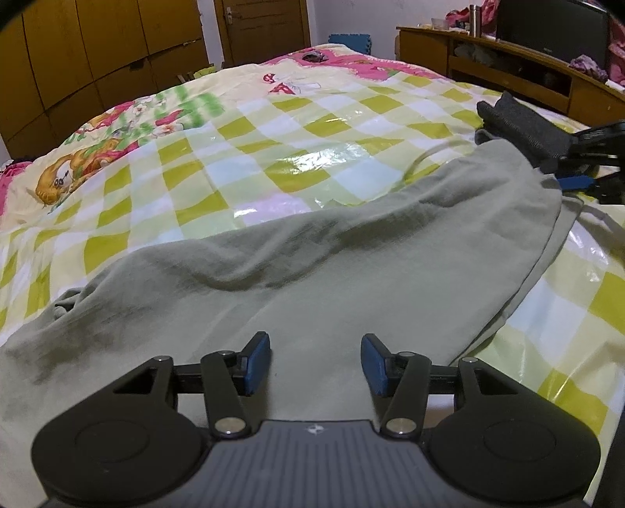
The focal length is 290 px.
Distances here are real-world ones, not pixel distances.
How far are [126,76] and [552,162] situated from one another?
2265 mm

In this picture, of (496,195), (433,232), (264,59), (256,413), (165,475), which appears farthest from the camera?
(264,59)

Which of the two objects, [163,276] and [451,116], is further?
[451,116]

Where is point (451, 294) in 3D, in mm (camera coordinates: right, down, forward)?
(87, 15, 173)

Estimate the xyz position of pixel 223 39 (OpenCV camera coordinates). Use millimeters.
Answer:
(-819, -2069, 1906)

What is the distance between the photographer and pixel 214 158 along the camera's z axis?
0.356 metres

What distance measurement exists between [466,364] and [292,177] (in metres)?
0.266

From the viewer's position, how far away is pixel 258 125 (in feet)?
1.447

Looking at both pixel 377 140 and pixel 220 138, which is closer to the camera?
pixel 377 140

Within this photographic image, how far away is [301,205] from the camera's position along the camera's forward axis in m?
0.268

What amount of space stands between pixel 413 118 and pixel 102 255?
45.3cm

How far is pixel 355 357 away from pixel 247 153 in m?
0.308

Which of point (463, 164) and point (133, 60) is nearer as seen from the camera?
point (463, 164)

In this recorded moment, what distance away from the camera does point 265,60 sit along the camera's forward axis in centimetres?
224.2

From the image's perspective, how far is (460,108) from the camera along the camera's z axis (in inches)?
16.78

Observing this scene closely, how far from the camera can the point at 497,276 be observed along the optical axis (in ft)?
0.596

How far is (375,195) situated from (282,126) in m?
0.248

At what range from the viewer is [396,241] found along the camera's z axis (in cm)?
20.2

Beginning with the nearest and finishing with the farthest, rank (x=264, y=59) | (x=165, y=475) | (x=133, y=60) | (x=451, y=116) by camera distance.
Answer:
(x=165, y=475) → (x=451, y=116) → (x=133, y=60) → (x=264, y=59)

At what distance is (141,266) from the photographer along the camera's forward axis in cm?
17.5

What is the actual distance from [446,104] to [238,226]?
0.451 m

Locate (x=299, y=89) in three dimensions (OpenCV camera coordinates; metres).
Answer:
(-0.034, -0.390, 0.541)

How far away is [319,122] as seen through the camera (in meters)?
0.416
